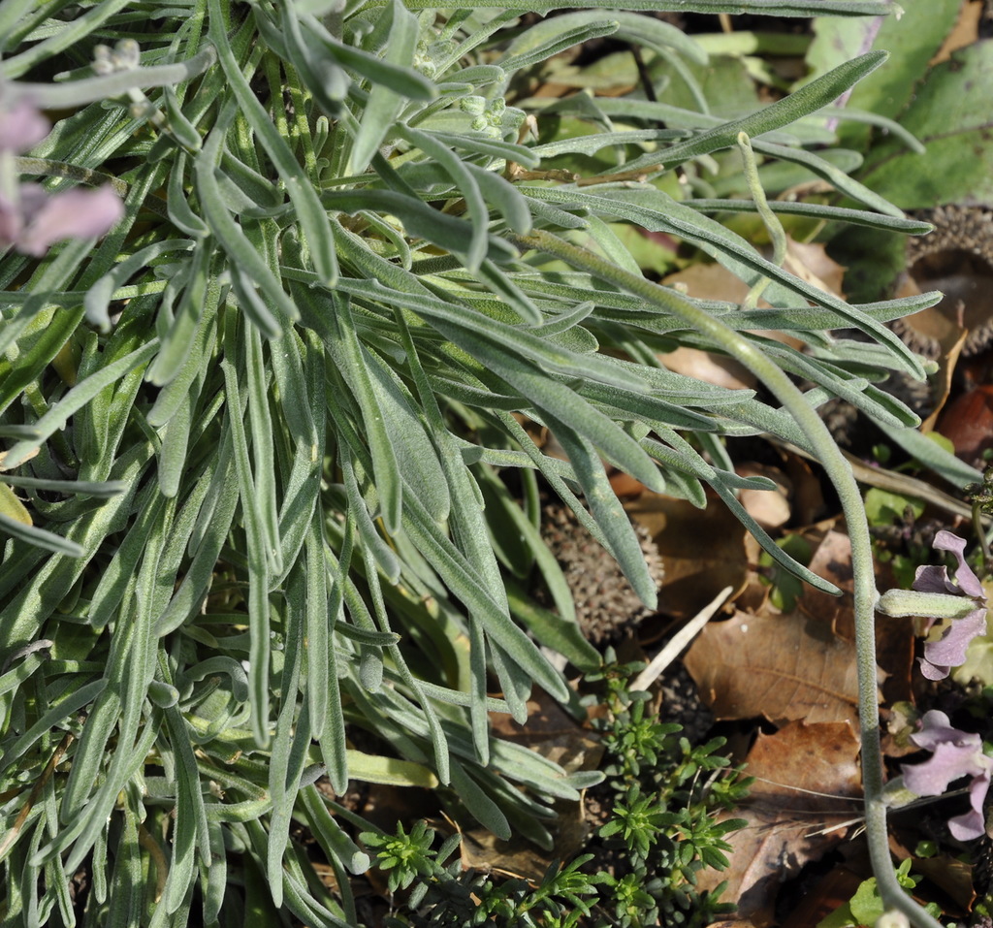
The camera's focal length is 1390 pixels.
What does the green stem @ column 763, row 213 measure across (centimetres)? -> 0.3 cm
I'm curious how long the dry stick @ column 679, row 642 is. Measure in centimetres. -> 3.5 cm
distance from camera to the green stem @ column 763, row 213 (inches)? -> 11.9 in
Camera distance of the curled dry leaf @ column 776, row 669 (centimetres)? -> 34.3 cm
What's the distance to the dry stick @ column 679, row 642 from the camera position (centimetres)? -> 34.0 cm
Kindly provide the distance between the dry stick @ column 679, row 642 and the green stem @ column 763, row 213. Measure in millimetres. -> 106 mm
